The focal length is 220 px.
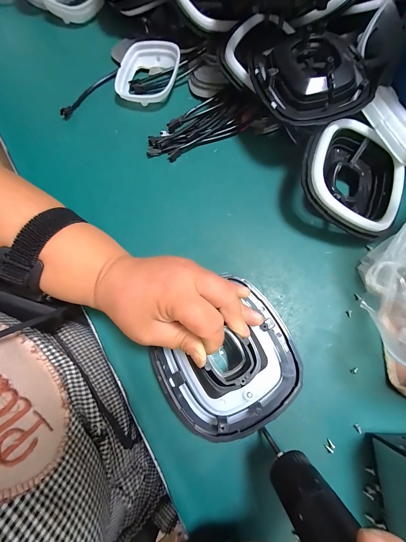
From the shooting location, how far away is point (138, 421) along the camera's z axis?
216 mm

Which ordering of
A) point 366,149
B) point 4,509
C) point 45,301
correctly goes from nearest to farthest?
point 4,509, point 45,301, point 366,149

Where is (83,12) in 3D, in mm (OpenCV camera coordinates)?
(-205, -440, 383)

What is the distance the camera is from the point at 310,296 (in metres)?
0.25

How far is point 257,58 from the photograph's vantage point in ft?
0.91

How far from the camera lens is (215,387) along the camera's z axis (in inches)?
7.88

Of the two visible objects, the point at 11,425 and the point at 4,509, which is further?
the point at 11,425

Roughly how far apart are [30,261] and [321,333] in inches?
11.06

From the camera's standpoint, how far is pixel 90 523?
15.7cm

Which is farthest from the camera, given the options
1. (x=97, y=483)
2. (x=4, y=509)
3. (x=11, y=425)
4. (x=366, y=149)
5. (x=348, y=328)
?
(x=366, y=149)

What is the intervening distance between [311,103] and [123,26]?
0.37 meters

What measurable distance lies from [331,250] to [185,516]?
11.86 inches

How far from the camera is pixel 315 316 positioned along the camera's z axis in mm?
246

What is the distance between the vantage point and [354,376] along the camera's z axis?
227 millimetres

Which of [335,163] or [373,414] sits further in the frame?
[335,163]

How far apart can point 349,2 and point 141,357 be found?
1.705 feet

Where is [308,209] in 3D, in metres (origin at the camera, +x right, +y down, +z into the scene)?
(0.134, -0.078, 0.285)

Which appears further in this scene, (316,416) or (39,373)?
(316,416)

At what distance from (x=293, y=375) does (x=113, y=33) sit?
1.994 ft

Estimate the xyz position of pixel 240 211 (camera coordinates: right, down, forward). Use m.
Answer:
(0.051, -0.081, 0.303)

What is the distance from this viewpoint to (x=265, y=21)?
0.993 feet

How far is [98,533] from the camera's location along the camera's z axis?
161 mm

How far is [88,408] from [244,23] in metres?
0.49
